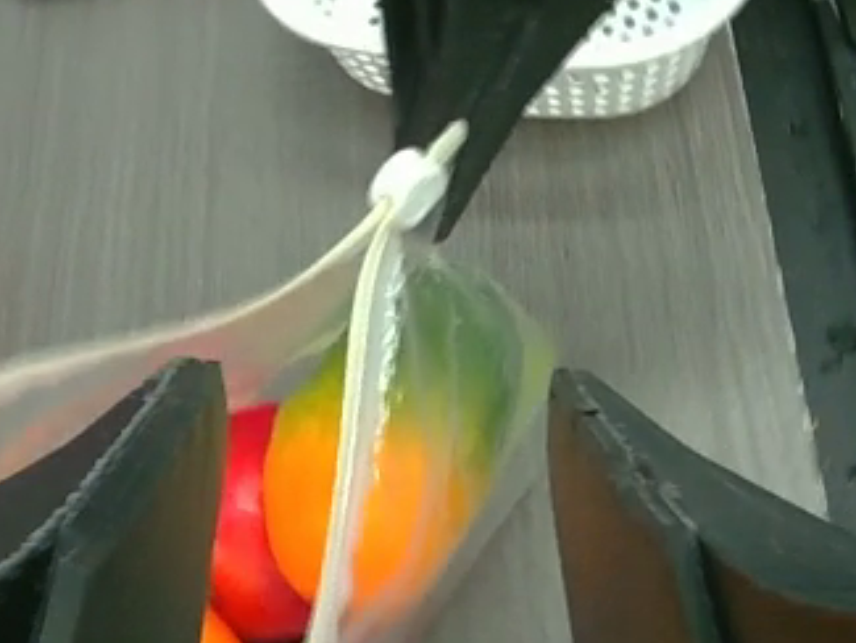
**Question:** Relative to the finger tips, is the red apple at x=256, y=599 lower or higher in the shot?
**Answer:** The red apple at x=256, y=599 is lower in the shot.

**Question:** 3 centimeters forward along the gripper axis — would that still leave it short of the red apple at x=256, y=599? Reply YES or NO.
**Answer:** YES

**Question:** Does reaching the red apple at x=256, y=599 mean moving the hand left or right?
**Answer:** Pretty sure it's left.

